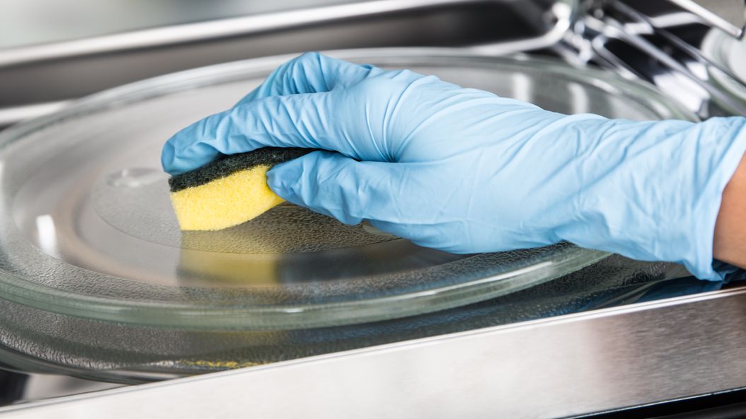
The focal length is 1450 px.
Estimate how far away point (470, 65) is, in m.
0.722
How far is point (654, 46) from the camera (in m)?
0.745
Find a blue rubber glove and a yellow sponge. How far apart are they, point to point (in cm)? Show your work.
Blue rubber glove: at (478, 162), depth ≈ 55.5 cm
Yellow sponge: at (227, 190), depth ≈ 58.6 cm
Offset across the image ≈ 9.9 cm
Depth offset = 58.6 - 55.5 = 3.1 cm
Straight-line distance = √(offset across the image² + depth offset²) = √(9.9² + 3.1²) = 10.4 cm
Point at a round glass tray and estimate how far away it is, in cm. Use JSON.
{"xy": [254, 271], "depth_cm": 54.7}
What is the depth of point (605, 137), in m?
0.552
